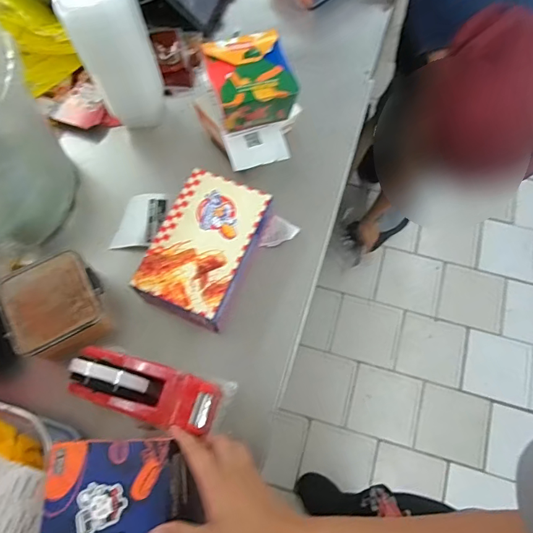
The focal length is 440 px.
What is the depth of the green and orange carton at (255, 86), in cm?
57.9
